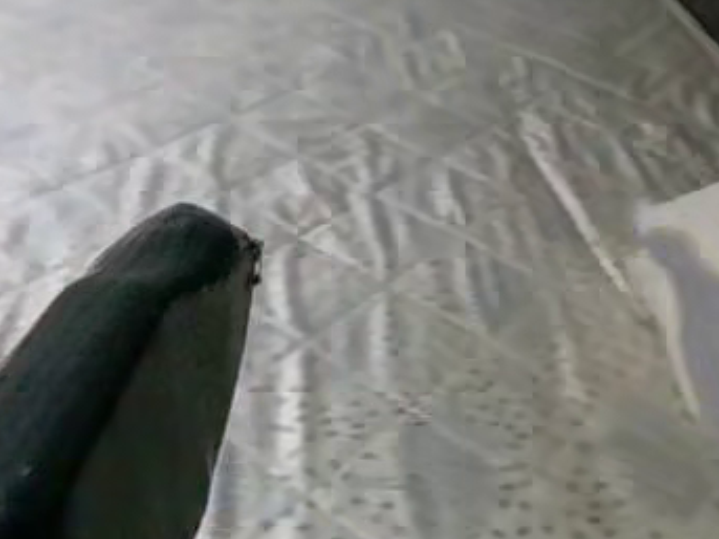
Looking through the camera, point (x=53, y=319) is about 7.5 centimetres away.
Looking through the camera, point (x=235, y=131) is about 86.9 centimetres away.
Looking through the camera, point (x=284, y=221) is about 76.5 centimetres away.
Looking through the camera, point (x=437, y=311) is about 69.0 centimetres away.
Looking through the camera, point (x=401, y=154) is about 85.4 centimetres away.
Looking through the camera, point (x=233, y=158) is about 83.4 centimetres away.
